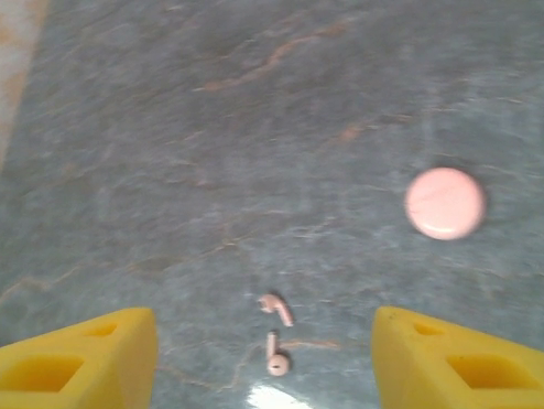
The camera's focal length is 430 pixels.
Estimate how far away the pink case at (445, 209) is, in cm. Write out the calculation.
True size: about 4.9 cm
Endpoints: (445, 168), (445, 239)
Size in the image = 239 - 168 = 71 px
Distance from the camera = focal length * true size / size in the image = 430 * 4.9 / 71 = 29.7 cm
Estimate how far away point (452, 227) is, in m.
0.28
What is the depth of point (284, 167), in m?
0.39
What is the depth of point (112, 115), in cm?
52.9
